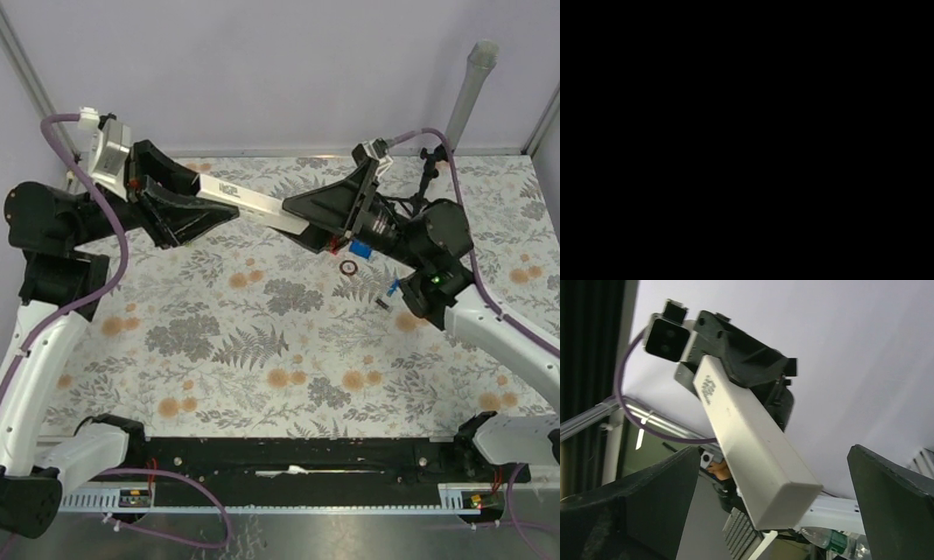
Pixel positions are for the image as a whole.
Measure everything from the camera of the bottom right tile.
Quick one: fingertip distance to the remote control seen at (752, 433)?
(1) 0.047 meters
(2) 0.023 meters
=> (2)
